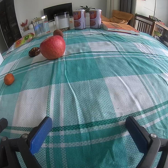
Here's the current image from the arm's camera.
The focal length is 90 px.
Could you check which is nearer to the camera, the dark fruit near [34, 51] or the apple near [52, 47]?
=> The apple
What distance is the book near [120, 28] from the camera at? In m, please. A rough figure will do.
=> 0.36 meters
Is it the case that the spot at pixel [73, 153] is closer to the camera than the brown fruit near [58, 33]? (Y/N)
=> Y
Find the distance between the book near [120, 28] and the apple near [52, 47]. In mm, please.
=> 372 millimeters
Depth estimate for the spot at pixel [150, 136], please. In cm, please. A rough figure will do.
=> 5 centimeters
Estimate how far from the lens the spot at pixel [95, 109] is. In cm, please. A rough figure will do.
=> 11 centimeters
